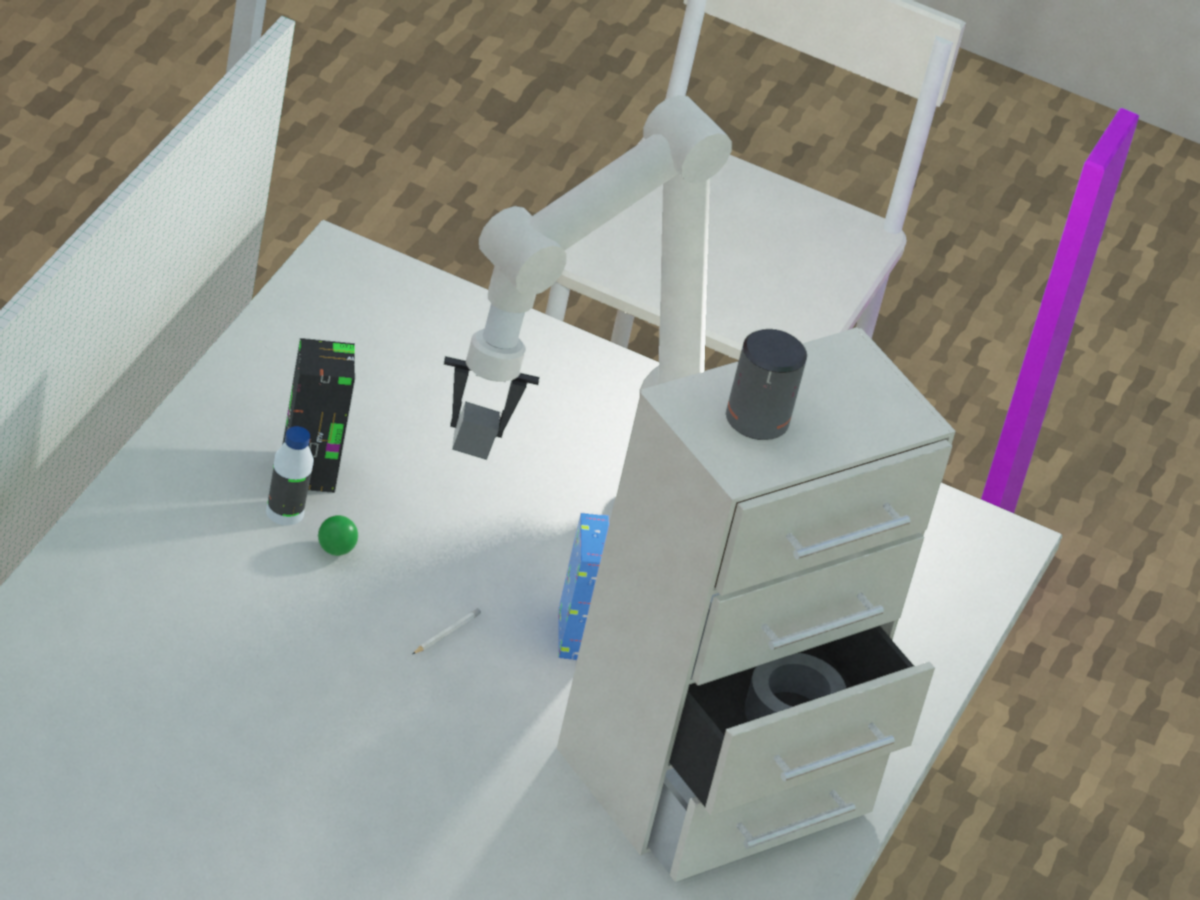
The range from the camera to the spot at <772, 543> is 16.4 feet.
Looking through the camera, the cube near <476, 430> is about 17.7 feet away.
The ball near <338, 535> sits 18.3 feet from the camera.
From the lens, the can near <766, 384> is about 16.2 feet away.
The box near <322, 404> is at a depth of 18.3 feet.
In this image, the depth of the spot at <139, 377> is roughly 19.5 feet.
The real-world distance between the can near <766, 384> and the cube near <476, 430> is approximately 1.8 feet.
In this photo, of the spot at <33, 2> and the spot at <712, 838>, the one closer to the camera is the spot at <712, 838>.
